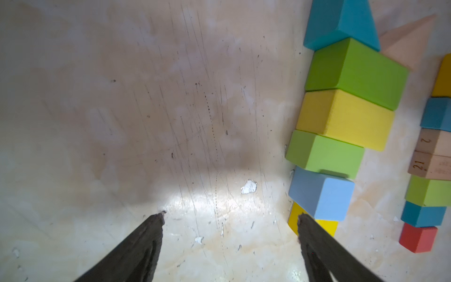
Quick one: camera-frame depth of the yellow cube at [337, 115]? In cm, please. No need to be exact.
10 cm
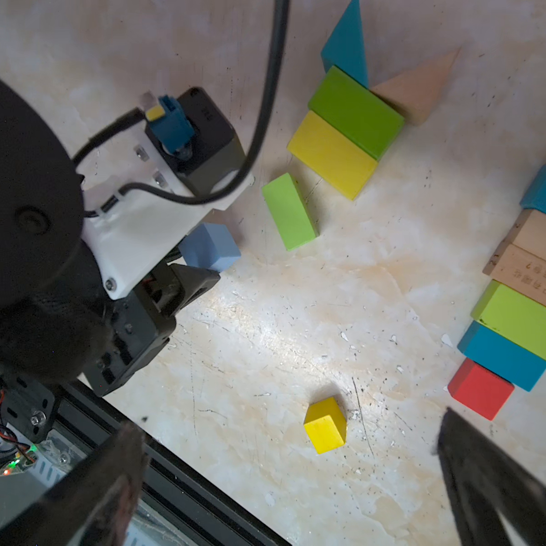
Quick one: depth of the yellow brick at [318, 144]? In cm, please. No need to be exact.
21 cm
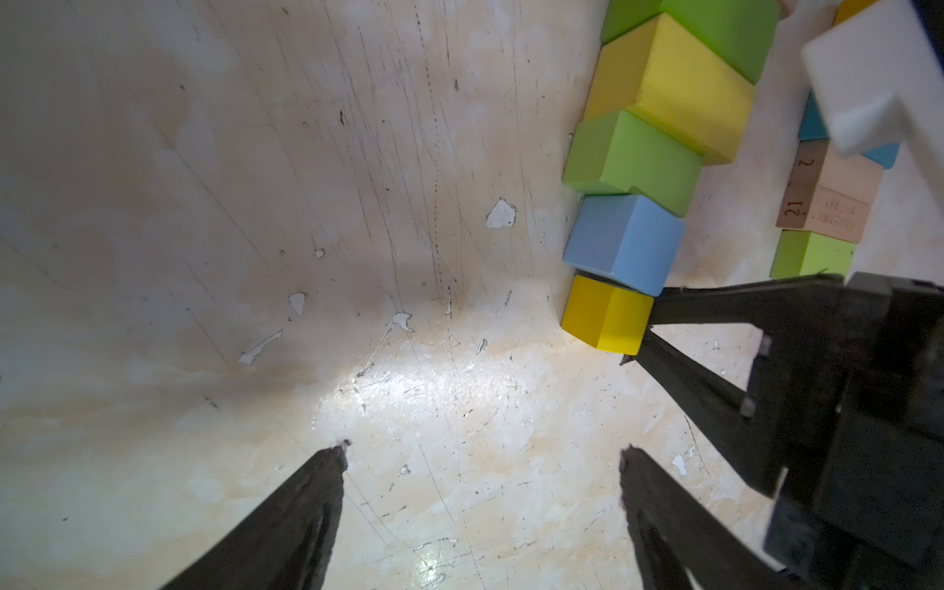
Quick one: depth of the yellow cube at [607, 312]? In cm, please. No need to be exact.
13 cm
